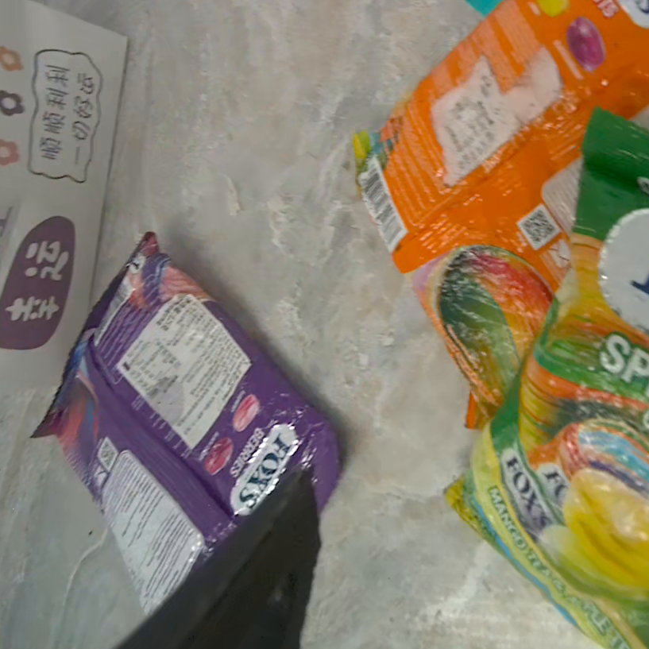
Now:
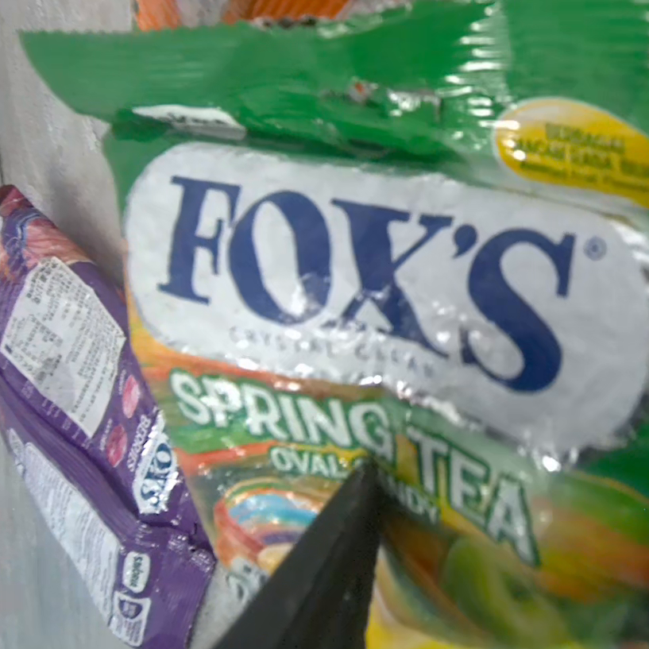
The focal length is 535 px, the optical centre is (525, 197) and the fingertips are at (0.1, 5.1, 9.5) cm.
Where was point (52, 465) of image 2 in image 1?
[146, 471]
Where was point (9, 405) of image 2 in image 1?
[111, 416]
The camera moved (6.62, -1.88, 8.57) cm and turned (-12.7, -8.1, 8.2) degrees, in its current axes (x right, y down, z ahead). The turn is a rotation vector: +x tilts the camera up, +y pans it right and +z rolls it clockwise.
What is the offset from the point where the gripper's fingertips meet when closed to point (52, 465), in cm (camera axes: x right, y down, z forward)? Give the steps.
Same point in image 1: (146, 471)
Lens distortion: small
Without the rotation = (146, 471) rotated by (12.7, 8.1, -8.2) degrees = (303, 358)
Shift in x = 303 - 52 = 251 px
Pixels from centre = 303 - 525 = -222 px
Depth = (focal length × move right - pixels from centre × move ahead) / shift = (535 × 6.62 - (-222) × 8.57) / 251 = (3541.7 - (-1902.54)) / 251 = 5444.24 / 251 = 21.7 cm
Right of the camera ≈ -19.2 cm
Down from the camera ≈ 10.2 cm
From the fingertips = (right, down, depth) - fingertips = (-19.2, 10.2, 21.7) - (0.1, 5.1, 9.5) = (-19.3, 5.1, 12.2) cm
Would the fingertips close on that exact spot? no
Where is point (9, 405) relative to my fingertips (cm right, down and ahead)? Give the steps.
Same point in image 1: (111, 416)
Lens distortion: small
Without the rotation = (111, 416) rotated by (12.7, 8.1, -8.2) degrees = (264, 318)
Shift in x = 264 - 9 = 255 px
Pixels from centre = 264 - 525 = -261 px
Depth = (focal length × move right - pixels from centre × move ahead) / shift = (535 × 6.62 - (-261) × 8.57) / 255 = (3541.7 - (-2236.77)) / 255 = 5778.47 / 255 = 22.7 cm
Right of the camera ≈ -21.9 cm
Down from the camera ≈ 8.3 cm
From the fingertips = (right, down, depth) - fingertips = (-21.9, 8.3, 22.7) - (0.1, 5.1, 9.5) = (-22.0, 3.2, 13.2) cm
Would the fingertips close on that exact spot? no
